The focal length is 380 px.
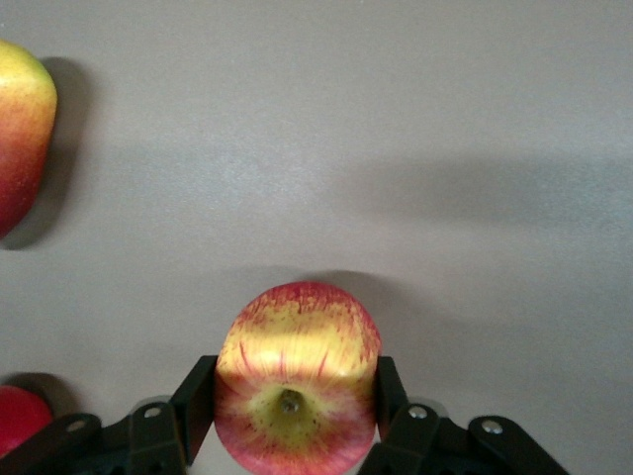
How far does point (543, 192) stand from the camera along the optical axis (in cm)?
18.0

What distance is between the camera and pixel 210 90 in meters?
0.20

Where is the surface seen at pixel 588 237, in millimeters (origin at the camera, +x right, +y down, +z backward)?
(127, -2, -180)

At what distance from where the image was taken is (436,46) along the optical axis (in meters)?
0.18

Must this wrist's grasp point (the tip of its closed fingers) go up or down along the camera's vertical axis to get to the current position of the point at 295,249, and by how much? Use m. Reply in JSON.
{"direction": "up", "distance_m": 0.058}

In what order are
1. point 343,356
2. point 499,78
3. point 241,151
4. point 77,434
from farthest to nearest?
1. point 241,151
2. point 499,78
3. point 343,356
4. point 77,434

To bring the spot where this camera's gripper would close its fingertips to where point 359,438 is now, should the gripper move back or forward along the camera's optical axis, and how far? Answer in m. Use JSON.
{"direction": "back", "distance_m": 0.028}

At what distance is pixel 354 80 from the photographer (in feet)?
0.61

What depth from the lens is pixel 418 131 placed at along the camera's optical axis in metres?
0.19

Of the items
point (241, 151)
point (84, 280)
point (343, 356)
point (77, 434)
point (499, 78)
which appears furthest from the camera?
point (84, 280)

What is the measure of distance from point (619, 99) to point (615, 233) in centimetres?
6.0

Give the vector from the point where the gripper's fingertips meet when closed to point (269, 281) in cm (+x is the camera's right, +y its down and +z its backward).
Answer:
(-1.7, -4.1, -4.5)

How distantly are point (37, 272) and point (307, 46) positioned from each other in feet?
0.68

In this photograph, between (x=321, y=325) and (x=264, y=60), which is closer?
(x=321, y=325)

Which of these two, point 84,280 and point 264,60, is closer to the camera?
point 264,60

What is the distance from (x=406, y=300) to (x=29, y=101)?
8.22 inches

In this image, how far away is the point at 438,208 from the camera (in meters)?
0.19

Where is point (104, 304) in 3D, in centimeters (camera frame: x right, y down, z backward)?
(-12.9, 3.7, -22.8)

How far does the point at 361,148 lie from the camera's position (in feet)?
0.63

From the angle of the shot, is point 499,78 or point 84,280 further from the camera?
point 84,280

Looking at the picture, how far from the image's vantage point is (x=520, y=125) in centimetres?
17.8

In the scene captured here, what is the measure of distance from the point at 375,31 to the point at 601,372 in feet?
0.66

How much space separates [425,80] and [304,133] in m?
0.06

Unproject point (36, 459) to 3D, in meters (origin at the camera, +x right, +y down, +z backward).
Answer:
(-0.068, 0.052, -0.091)

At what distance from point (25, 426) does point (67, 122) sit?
17.2 cm

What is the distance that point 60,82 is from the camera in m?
0.21

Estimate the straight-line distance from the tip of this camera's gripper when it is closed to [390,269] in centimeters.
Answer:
7.5
